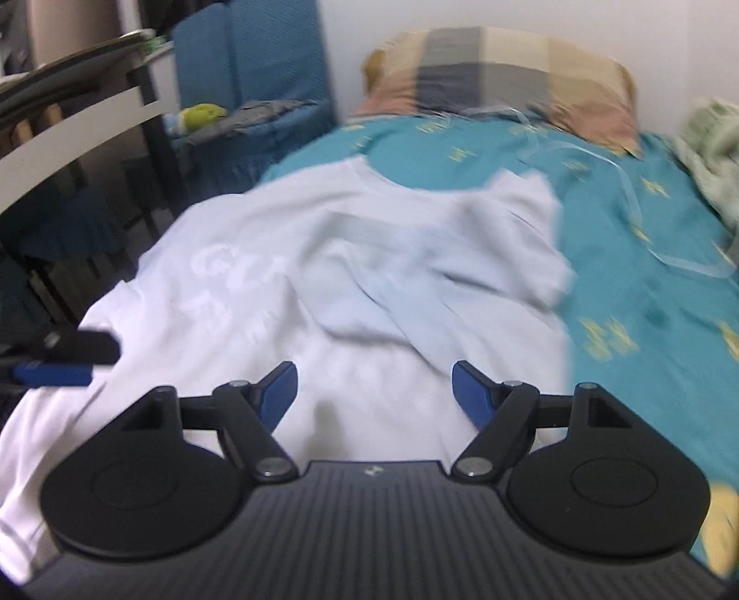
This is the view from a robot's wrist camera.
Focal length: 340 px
### camera to the spot at [167, 513] distance pls
A rough figure will do. Say it as you would aloud.
Thirty-nine millimetres.

### Give the depth of the spot at [384, 399] relative to the camera. A rough figure will do. Say it as you would aloud.
One hundred eighty-three millimetres.

### Tell me: the spot at [211, 330] or the spot at [648, 192], which is nearer the camera?
The spot at [211, 330].

### Is the gap between the camera and the spot at [357, 249] smaller than 410 millimetres? Reply YES or NO.
YES.

### In this image, is the spot at [534, 196] over 200 millimetres away from the camera? Reply YES or NO.
YES.

### Depth reading at the spot at [245, 467]? A rough figure will do. Say it as you would aloud.
Fifty-seven millimetres.

### What is the true 3D distance from the spot at [648, 192] to the spot at [167, 513]? A rough figure will do. Say it as you would aloud.
Six hundred twenty-nine millimetres.

